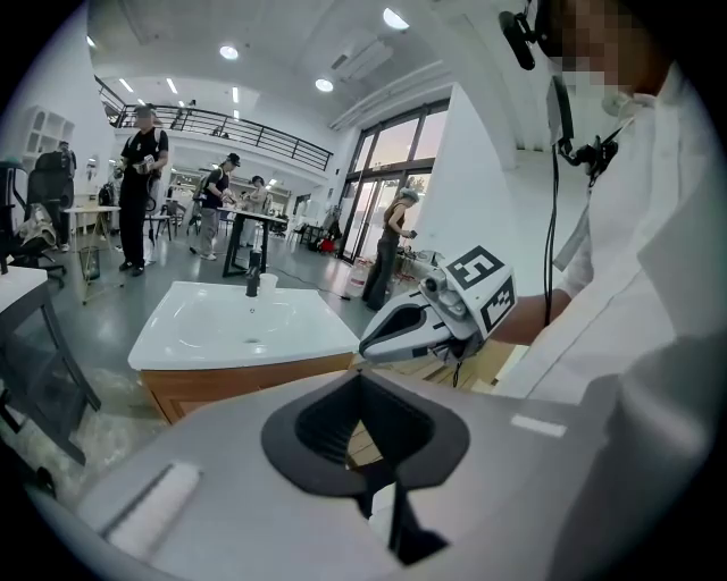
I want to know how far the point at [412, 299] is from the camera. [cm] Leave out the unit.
22
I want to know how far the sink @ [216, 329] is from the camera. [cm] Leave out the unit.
40
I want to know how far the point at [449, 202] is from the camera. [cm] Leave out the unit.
219
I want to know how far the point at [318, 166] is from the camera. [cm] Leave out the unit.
442
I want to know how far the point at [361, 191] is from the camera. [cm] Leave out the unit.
410
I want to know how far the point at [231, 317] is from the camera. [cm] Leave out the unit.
48
